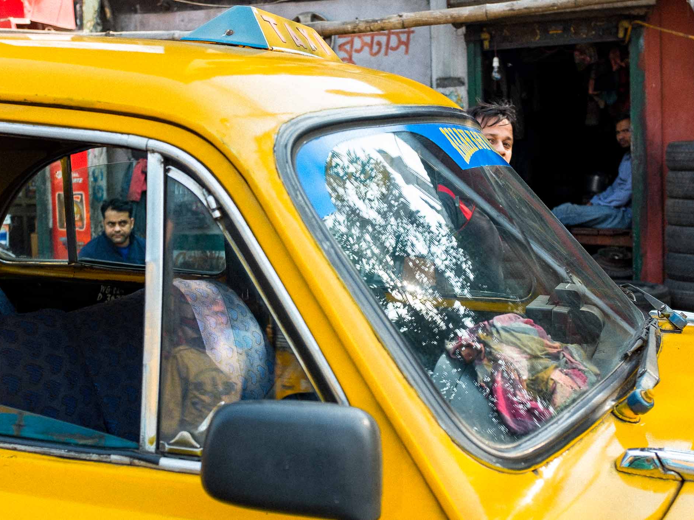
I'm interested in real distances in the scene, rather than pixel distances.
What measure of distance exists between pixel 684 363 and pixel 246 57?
113 cm

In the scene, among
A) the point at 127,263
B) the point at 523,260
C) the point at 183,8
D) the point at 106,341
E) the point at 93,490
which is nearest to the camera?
the point at 93,490

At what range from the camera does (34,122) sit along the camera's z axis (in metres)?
1.28

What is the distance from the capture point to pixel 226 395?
4.25ft

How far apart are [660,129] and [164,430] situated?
21.9ft

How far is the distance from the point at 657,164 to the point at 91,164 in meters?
5.80

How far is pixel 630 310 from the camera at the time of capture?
1.86 meters

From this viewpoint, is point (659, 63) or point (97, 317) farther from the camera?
point (659, 63)

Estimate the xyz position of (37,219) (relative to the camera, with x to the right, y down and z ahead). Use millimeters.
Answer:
(-1160, -152, 2888)

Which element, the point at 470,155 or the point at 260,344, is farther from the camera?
the point at 470,155

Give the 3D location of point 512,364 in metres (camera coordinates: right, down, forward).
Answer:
(0.29, 0.18, 1.35)

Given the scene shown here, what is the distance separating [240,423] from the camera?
1.02 meters

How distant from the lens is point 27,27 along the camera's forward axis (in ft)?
27.1

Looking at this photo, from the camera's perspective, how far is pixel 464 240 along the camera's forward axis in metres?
1.47

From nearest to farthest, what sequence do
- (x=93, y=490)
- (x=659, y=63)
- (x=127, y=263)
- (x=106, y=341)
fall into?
(x=93, y=490)
(x=106, y=341)
(x=127, y=263)
(x=659, y=63)

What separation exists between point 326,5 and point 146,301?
734 cm

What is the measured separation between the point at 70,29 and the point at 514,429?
8468mm

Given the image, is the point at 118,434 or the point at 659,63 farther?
the point at 659,63

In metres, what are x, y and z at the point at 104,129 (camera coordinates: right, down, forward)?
(-0.39, -0.21, 1.24)

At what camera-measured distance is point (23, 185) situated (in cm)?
286

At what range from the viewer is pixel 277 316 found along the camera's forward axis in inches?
45.8

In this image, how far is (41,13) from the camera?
8.12m

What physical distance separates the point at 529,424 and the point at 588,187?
7764 mm
